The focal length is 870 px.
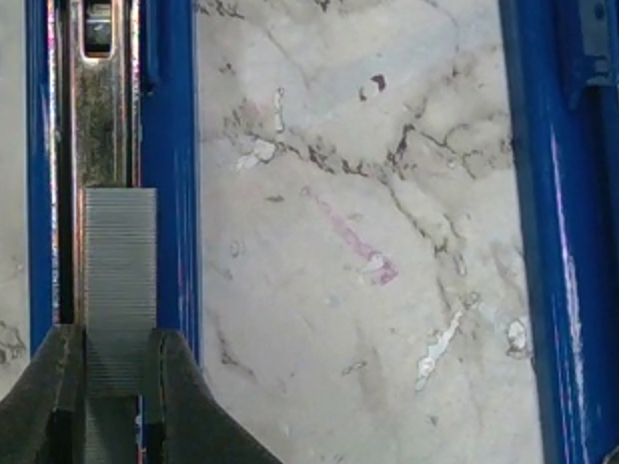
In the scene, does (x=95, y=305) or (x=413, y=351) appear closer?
(x=95, y=305)

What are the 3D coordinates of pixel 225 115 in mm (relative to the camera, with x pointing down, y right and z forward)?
(-24, -18, 177)

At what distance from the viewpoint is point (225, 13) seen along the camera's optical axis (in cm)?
17.4

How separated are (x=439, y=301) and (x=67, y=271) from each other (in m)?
0.079

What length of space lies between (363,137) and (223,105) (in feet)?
0.096

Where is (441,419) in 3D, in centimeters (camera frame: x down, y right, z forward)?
(4.0, 2.7, 19.3)

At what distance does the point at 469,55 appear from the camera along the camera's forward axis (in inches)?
7.14

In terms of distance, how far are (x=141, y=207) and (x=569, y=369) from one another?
9.4cm

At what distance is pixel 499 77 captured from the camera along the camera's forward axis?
18.3cm

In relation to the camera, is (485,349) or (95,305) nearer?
(95,305)

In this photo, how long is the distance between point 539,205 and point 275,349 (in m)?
0.060

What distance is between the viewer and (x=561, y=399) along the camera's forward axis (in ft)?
0.617

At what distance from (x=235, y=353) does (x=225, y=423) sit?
0.285 feet

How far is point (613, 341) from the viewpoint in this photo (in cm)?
18.3

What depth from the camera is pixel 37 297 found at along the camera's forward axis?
16.7cm

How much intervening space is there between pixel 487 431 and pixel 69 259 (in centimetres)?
9.8

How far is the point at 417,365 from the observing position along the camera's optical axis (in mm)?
191

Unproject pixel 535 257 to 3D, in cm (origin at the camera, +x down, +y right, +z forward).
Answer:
(0.5, 4.4, 18.5)

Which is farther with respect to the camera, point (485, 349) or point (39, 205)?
point (485, 349)

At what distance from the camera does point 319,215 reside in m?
0.183

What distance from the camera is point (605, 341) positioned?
7.20 inches
